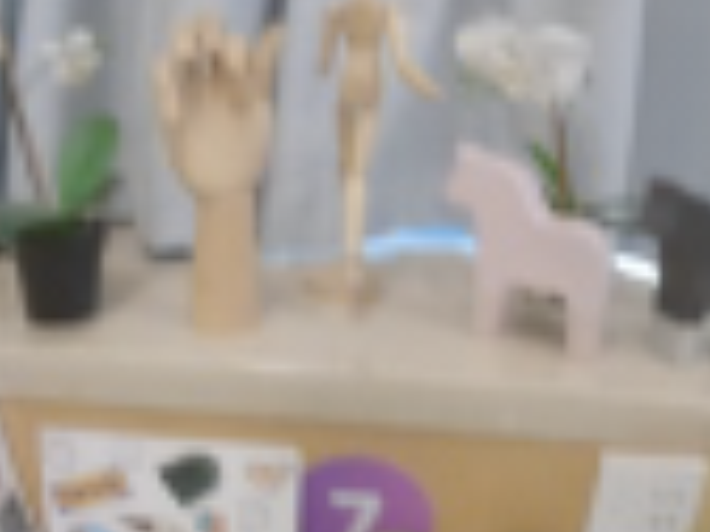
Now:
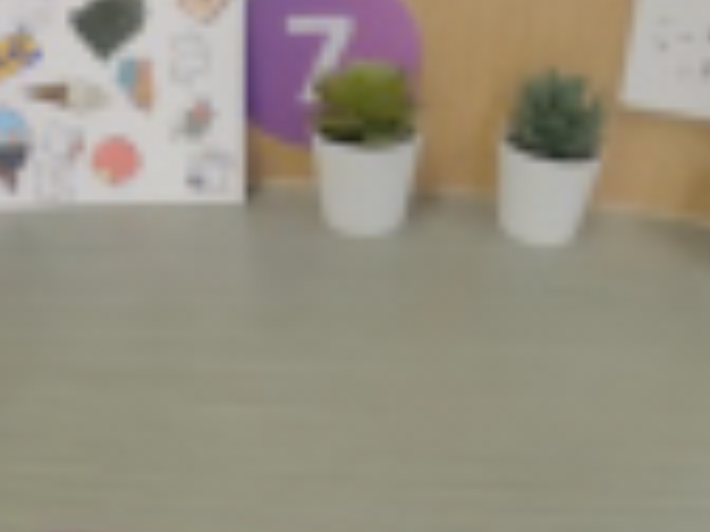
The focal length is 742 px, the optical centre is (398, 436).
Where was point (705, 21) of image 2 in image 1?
[651, 486]
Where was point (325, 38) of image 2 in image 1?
[360, 510]
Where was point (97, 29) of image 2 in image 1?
[178, 480]
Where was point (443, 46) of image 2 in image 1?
[449, 518]
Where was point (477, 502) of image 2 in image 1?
out of view
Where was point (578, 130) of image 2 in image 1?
out of view
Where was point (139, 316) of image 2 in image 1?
out of view
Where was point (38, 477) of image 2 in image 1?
out of view
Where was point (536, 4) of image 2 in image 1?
[521, 485]
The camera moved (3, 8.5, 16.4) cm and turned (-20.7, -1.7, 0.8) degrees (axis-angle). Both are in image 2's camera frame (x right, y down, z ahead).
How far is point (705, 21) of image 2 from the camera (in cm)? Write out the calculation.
In image 1: (651, 486)
Lens distortion: too large to triangulate
Depth ≈ 36.0 cm
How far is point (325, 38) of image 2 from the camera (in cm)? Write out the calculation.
In image 1: (360, 510)
Lens distortion: too large to triangulate
Depth ≈ 38.5 cm
